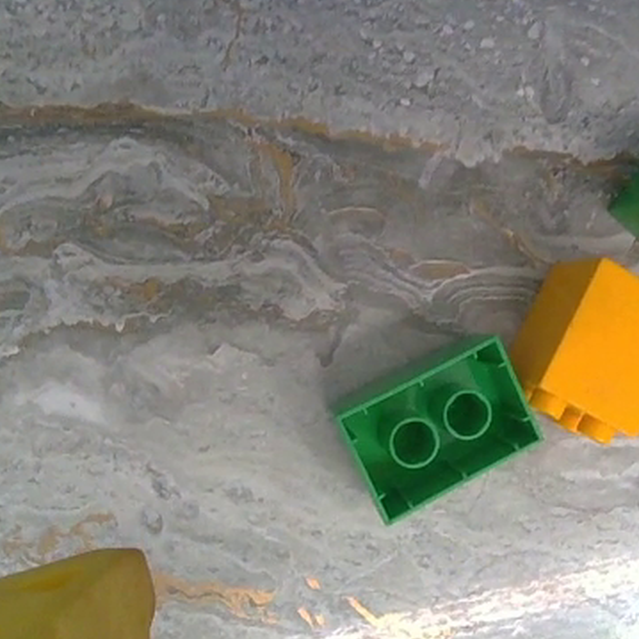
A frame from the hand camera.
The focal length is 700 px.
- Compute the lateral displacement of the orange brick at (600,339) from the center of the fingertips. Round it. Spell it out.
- Five centimetres right
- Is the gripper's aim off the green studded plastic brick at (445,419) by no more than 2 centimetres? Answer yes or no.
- No
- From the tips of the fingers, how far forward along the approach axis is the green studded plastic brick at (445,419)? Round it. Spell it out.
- Nine centimetres
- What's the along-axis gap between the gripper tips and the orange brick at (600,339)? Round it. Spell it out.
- Nine centimetres
